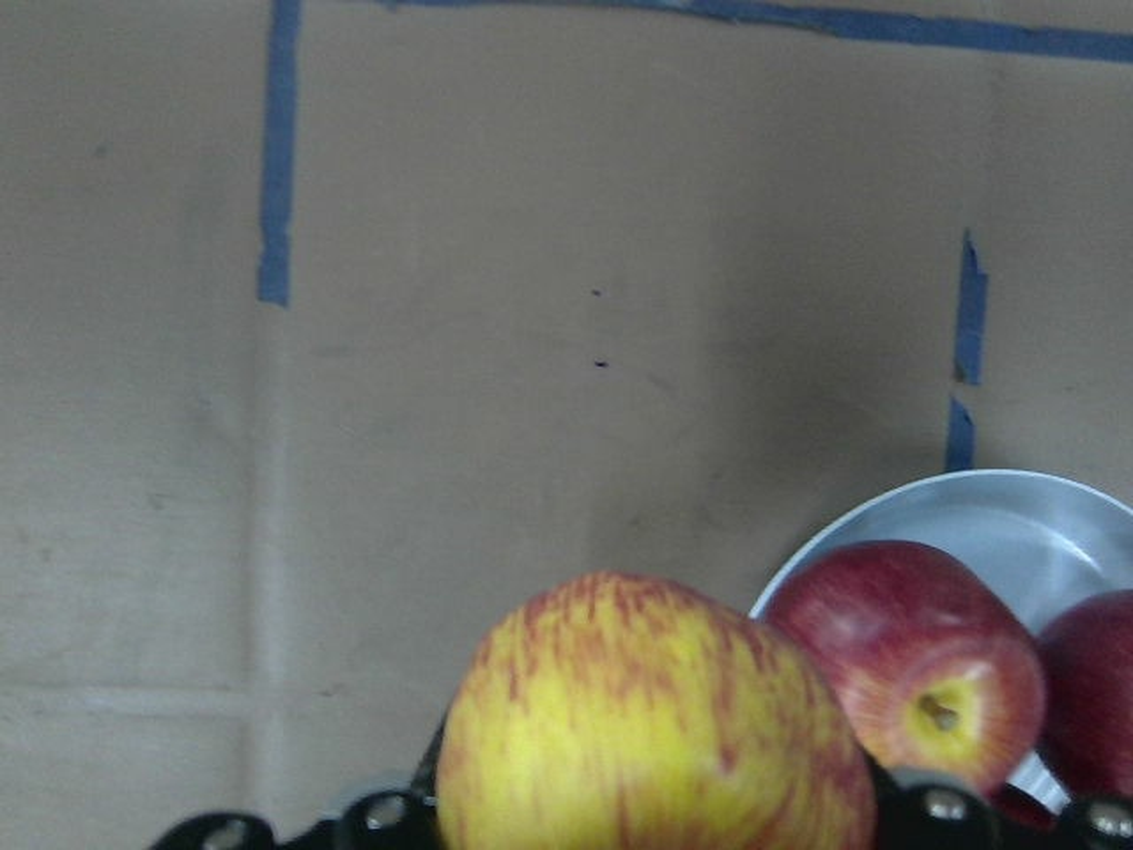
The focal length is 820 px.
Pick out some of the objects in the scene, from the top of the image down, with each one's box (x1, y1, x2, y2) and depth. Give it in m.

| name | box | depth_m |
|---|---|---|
| silver metal bowl | [751, 469, 1133, 811] | 0.283 |
| dark red apple | [761, 540, 1046, 793] | 0.215 |
| dark red apple | [1037, 590, 1133, 797] | 0.242 |

